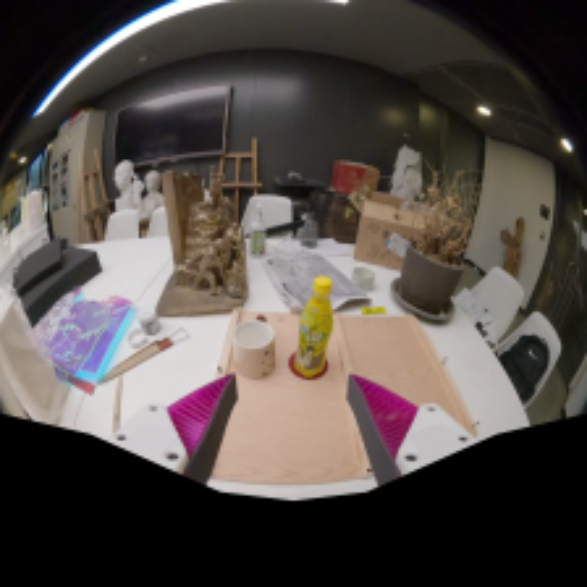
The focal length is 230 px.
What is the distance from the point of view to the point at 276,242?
112.6 centimetres

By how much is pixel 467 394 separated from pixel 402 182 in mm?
2255

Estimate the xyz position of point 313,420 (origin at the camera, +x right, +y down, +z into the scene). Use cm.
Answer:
(3.7, 24.4, 38.8)

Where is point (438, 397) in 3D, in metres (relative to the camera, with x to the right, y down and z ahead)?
(0.350, 0.252, 0.426)

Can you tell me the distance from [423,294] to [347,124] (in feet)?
7.712

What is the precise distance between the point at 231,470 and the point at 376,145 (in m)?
2.969

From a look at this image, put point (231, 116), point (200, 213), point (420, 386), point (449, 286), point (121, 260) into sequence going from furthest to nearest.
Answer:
1. point (231, 116)
2. point (121, 260)
3. point (200, 213)
4. point (449, 286)
5. point (420, 386)

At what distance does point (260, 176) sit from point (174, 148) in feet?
3.512

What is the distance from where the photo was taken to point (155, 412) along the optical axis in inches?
3.49

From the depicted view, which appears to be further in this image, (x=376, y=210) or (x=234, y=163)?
(x=234, y=163)

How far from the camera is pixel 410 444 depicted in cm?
7.0

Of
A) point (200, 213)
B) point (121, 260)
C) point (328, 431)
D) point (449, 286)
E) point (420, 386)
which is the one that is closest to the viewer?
point (328, 431)

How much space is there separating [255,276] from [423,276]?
1.901 feet

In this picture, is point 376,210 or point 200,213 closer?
point 200,213

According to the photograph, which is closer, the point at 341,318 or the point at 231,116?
the point at 341,318

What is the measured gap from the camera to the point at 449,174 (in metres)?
2.542

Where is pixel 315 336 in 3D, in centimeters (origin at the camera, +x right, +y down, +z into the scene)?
(3.9, 7.9, 40.7)

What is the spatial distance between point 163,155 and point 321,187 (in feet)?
5.829

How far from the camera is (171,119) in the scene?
164.6 cm

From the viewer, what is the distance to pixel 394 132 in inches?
81.34

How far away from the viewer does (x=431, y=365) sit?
0.514m

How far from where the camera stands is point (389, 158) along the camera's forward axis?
224.8 centimetres

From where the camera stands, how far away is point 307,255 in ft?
3.256
